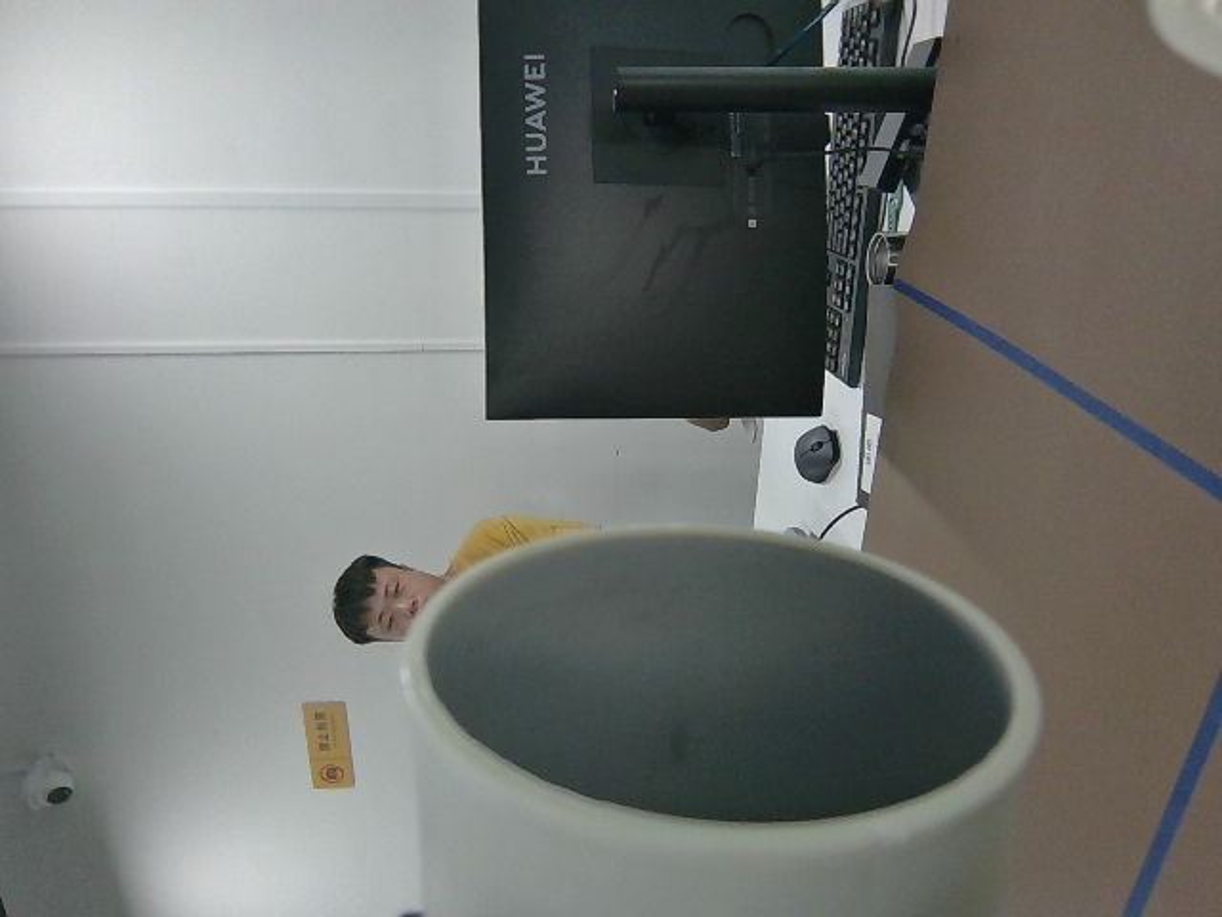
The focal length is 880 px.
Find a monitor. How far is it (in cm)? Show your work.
Pixel: (652, 211)
Opposite edges: (484, 210), (823, 210)
Apparent size = 823 - 484 = 339 px
Real size ≈ 31.2 cm
Distance from the camera = focal length × real size / apparent size = 880 × 31.2 / 339 = 81.0 cm
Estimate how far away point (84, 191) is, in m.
2.410
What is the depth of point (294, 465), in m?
2.766
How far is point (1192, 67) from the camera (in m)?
0.409
